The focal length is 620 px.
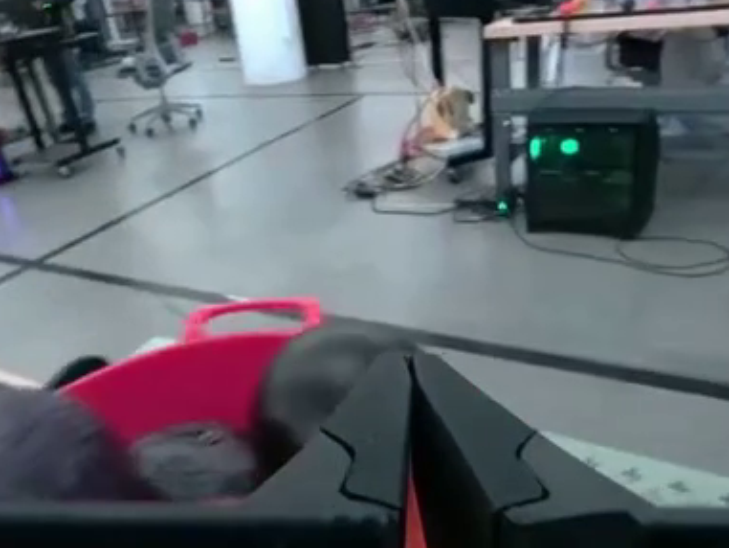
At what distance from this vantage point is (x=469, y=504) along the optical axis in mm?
69

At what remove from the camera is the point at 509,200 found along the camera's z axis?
9.746 ft

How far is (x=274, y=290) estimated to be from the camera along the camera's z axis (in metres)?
2.497

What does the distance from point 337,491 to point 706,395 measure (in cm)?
190.6

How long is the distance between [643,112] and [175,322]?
2.049m

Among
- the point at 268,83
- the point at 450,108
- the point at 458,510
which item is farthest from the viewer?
the point at 268,83

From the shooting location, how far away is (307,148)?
167.21 inches

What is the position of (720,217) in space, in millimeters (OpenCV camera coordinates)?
(1501, -238, 2642)

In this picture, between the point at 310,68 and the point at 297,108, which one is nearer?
the point at 297,108

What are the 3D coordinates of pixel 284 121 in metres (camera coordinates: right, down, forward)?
(-0.615, -1.162, 4.760)

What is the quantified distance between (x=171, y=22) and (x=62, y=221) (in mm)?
2600

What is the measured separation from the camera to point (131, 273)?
276.8 cm

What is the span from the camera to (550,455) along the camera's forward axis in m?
0.069

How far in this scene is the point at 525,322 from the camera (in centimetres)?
212.3

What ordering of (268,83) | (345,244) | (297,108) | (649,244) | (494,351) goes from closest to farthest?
(494,351) < (649,244) < (345,244) < (297,108) < (268,83)

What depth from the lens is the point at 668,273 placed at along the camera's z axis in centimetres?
229.5

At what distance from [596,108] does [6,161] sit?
151.61 inches

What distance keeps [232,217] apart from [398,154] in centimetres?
120.3

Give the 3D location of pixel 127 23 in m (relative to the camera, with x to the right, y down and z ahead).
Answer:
(-2.059, -2.166, 5.349)

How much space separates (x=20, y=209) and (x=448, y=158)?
2.582m

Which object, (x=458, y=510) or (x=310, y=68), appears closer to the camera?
(x=458, y=510)

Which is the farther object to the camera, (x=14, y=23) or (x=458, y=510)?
(x=14, y=23)

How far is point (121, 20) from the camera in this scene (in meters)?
5.325
